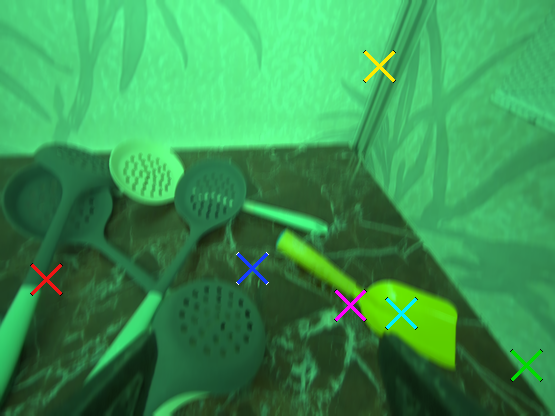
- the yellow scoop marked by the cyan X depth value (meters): 0.256
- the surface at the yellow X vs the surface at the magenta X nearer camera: surface at the magenta X
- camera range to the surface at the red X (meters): 0.248
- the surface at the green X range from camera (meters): 0.294
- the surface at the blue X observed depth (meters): 0.290
